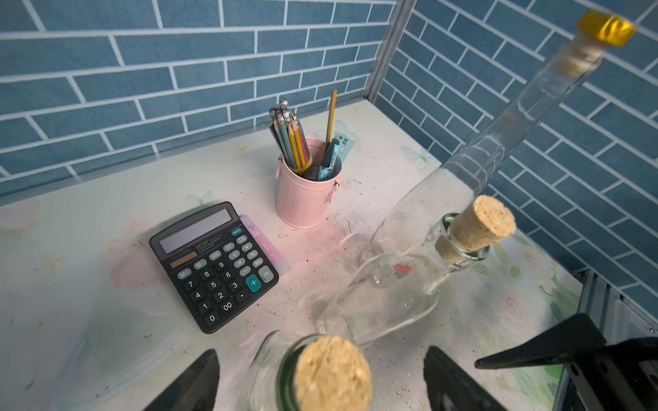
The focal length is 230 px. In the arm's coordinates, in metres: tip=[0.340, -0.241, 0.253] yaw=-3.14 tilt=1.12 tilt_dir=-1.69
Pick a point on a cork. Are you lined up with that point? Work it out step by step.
Cork: pixel (333, 370)
Spot straight below the gripper: (321, 350)
Gap right in the image ≈ -0.004 m
Gap up in the image ≈ -0.009 m
Image right, in the arm's axes = (cos(yaw), sin(yaw)) = (cos(-3.14), sin(-3.14)) = (-1.000, -0.002)
Image up, in the arm's axes = (-sin(yaw), cos(yaw)) = (0.002, -1.000)
Move = gap right × image right + gap up × image up = -0.004 × (-1.000, -0.002) + (-0.009) × (0.002, -1.000) = (0.004, 0.009) m
Goal = tip + move = (0.340, -0.241) + (0.004, 0.009) = (0.344, -0.232) m
Distance to move = √(0.004² + 0.009²) = 0.010 m
Lined up (within 0.02 m)? 0.010 < 0.02, so yes
